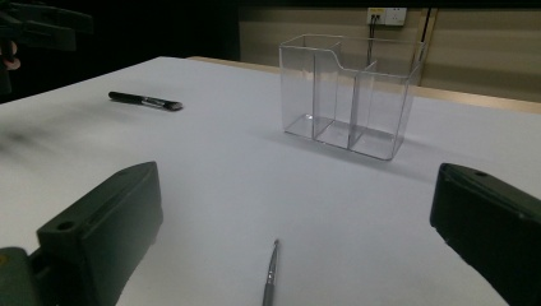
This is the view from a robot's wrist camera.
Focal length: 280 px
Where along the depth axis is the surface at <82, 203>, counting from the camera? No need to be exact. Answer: 63 mm
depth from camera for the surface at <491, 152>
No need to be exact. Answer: 274 mm
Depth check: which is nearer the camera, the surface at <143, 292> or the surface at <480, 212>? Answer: The surface at <480, 212>
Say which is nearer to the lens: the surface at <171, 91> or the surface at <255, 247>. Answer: The surface at <255, 247>
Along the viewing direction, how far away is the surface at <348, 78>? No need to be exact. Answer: 249 mm
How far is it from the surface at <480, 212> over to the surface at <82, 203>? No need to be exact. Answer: 98 mm
